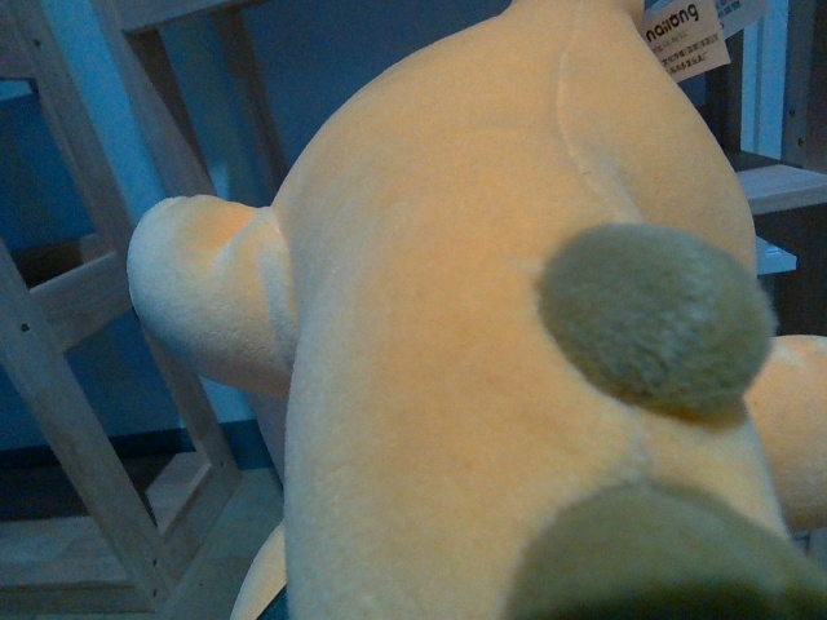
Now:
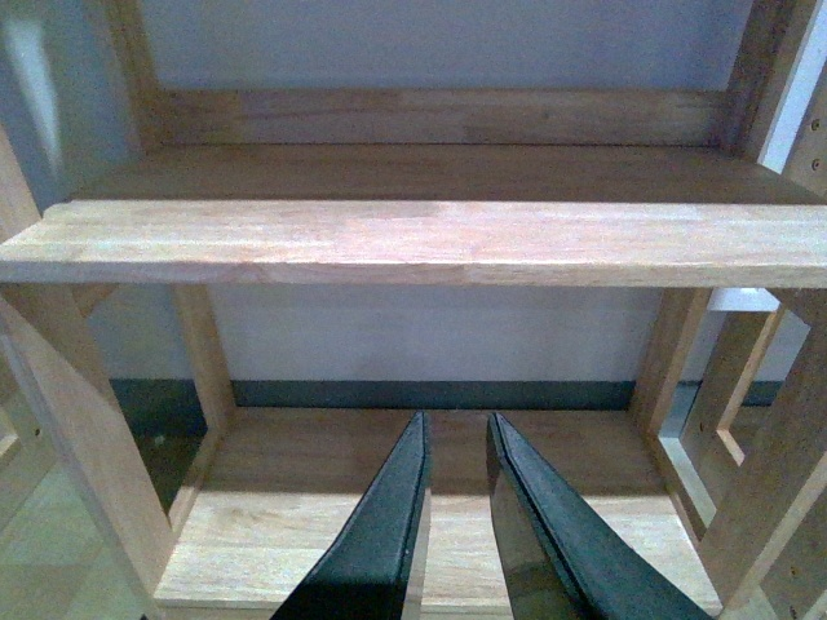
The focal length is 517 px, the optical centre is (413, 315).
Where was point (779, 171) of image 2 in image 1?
out of view
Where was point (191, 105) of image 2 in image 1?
hidden
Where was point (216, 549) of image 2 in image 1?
out of view
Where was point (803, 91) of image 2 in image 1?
out of view
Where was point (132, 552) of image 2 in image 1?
out of view
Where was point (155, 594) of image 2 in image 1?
out of view
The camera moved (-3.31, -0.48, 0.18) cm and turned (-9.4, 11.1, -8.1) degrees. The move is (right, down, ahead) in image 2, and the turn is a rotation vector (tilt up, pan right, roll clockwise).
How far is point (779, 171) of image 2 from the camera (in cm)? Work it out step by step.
In image 1: out of view, so can't triangulate
Depth by eye ≈ 53.2 cm
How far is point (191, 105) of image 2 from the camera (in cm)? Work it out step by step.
In image 1: hidden, so can't triangulate
Depth by eye ≈ 54.1 cm
